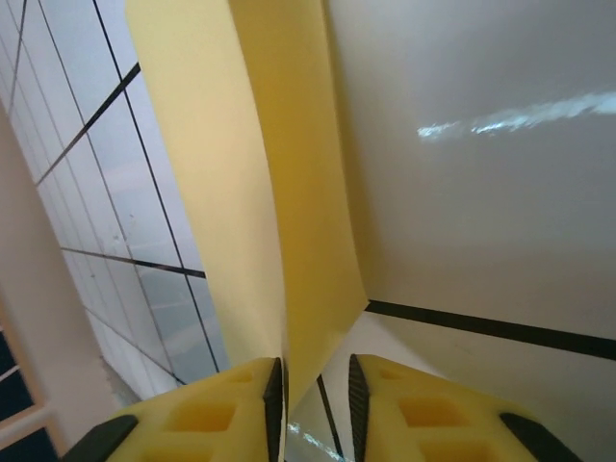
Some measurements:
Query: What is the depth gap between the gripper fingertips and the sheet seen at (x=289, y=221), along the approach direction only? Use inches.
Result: 0.5 inches
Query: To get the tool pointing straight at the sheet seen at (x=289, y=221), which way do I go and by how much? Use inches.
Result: left by 0.3 inches / up by 1.4 inches
